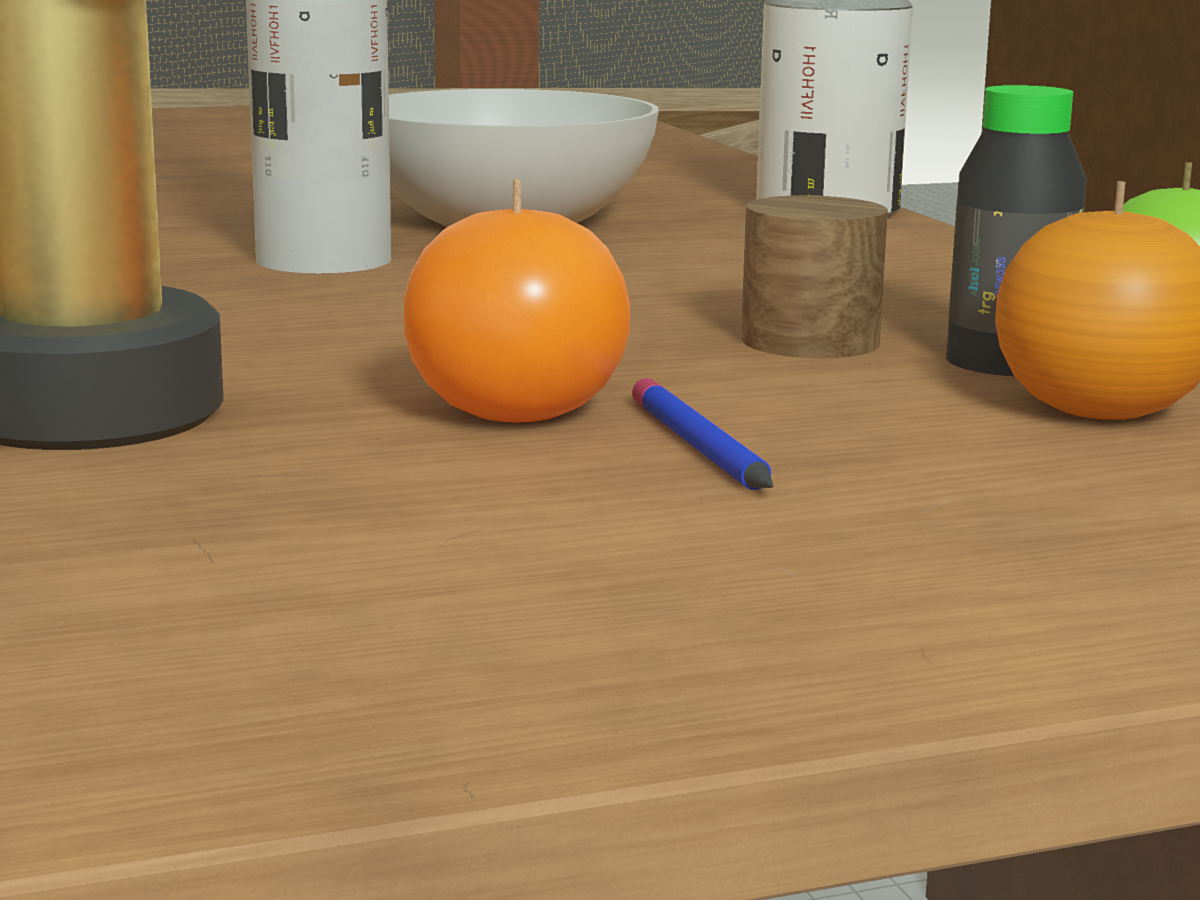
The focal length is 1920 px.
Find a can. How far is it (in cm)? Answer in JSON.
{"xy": [834, 99], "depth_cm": 94.0}
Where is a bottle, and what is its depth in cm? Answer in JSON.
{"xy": [1007, 209], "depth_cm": 66.4}
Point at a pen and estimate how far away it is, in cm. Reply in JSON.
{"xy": [703, 435], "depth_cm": 57.8}
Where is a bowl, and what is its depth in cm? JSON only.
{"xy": [495, 155], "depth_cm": 87.2}
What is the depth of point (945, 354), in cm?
70.9
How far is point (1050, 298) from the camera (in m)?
0.601
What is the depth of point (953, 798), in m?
0.399
